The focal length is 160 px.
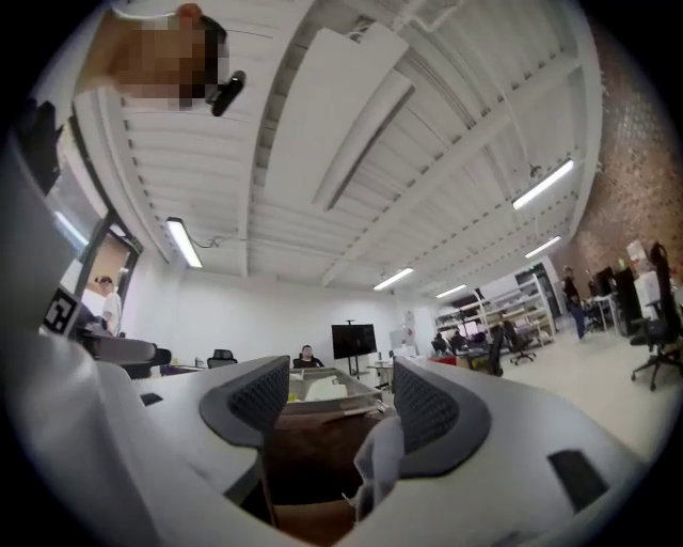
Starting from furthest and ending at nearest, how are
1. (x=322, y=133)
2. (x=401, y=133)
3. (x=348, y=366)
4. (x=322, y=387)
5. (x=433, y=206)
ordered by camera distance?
(x=348, y=366), (x=433, y=206), (x=401, y=133), (x=322, y=133), (x=322, y=387)

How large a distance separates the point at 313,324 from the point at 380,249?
2280mm

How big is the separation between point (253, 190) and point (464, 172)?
271.6cm

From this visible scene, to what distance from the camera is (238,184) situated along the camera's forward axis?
151.6 centimetres

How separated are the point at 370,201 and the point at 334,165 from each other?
903mm

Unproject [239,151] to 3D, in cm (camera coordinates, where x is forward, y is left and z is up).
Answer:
(119.2, 102.5, 122.7)

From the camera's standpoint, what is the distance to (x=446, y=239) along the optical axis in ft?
10.15

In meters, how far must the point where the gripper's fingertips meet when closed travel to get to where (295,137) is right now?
1.44

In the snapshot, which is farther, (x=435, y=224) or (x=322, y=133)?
(x=435, y=224)

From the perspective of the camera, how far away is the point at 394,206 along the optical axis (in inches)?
81.17

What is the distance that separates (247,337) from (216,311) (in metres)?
0.82

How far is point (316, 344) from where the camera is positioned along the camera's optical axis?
3503 millimetres

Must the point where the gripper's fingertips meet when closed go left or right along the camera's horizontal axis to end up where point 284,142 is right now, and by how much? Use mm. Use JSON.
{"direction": "left", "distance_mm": 447}

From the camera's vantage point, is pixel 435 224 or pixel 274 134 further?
pixel 435 224

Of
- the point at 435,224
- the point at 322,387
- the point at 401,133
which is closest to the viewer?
the point at 322,387

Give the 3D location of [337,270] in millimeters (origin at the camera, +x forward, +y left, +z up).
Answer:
(3462, 115, 91)

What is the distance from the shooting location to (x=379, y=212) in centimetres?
223.9

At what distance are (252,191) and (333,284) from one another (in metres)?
3.19

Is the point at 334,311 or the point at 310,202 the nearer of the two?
the point at 310,202

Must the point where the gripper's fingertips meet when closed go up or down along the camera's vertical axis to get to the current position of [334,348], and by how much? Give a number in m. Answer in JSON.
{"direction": "down", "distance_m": 1.492}

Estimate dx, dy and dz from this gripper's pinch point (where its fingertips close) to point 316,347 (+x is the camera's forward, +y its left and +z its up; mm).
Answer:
(3369, 604, -1614)

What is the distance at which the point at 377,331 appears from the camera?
4545 millimetres

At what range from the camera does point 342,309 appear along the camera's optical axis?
4260 millimetres

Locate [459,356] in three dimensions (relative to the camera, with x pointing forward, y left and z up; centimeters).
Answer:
(198.3, -177.4, -123.9)

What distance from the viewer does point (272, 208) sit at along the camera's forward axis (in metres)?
1.94

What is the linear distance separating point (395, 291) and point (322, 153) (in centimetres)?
519.9

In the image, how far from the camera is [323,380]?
53.5 cm
